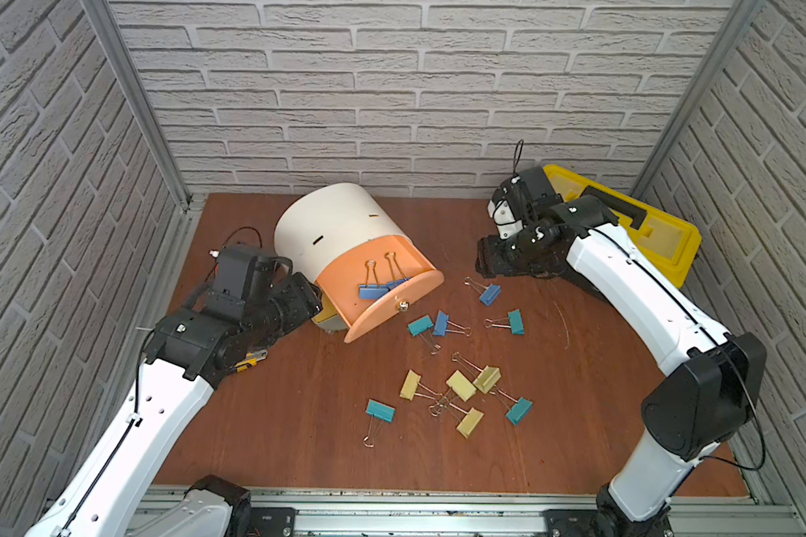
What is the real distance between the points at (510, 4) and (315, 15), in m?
0.371
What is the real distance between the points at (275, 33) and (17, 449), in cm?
83.3
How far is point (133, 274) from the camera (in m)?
1.047
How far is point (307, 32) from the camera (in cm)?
92.9
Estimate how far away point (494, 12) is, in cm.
90.1
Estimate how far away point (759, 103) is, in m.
0.852
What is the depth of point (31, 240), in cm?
73.0
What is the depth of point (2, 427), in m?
0.684
